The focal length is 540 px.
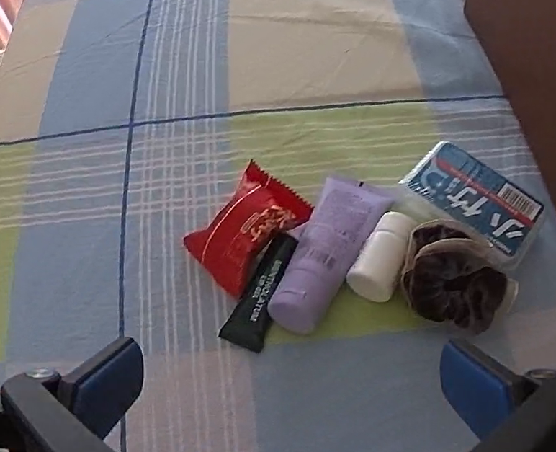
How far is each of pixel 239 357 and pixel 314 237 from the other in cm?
7.9

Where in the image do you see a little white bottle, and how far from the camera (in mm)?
(381, 246), 294 mm

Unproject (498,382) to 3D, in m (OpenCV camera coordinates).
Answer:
(0.048, 0.034, 0.107)

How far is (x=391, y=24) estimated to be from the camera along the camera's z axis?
16.70 inches

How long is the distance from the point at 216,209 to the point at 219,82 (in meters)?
0.113

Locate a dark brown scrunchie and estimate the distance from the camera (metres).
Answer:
(455, 281), 0.279 metres

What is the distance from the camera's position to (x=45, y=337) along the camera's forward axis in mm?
298

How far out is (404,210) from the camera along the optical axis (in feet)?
1.059

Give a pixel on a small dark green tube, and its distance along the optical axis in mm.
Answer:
(258, 293), 299 mm

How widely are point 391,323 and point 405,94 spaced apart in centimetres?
18.2

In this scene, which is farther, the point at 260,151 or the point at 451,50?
the point at 451,50

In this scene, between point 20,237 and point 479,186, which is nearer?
point 479,186

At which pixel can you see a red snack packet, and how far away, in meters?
(246, 228), 0.297 meters

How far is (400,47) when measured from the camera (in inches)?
16.28

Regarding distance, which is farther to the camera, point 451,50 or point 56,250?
point 451,50

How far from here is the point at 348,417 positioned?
0.891ft

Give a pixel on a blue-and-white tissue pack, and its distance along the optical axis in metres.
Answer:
[476,205], 0.301 metres

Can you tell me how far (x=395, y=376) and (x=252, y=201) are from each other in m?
0.125

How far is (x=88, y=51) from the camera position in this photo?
42.2 cm

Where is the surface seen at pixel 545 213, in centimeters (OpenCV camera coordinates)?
(17.9, -0.8, 33.0)

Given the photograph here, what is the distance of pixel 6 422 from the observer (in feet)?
0.293

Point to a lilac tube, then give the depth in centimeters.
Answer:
(328, 252), 29.5 centimeters

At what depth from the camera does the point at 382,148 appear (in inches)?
14.29
